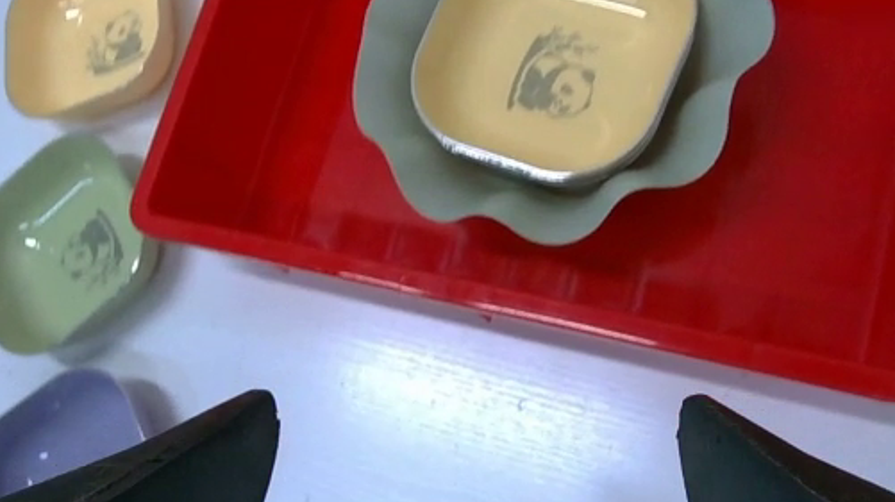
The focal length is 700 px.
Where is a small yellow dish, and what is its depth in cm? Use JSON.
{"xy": [90, 29], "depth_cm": 56.3}
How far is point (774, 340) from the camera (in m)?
0.371
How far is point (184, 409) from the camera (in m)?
0.468
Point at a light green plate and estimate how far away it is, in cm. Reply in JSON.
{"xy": [59, 256], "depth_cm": 52.4}
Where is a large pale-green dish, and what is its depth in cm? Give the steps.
Pixel: (443, 188)
Edge pixels: (358, 69), (745, 69)
Span in the image = 745 − 358 = 387 px
Physical span ≈ 21.1 cm
Distance = focal length × physical span ÷ span in the image = 700 × 21.1 ÷ 387 = 38.2 cm
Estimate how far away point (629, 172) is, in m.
0.358
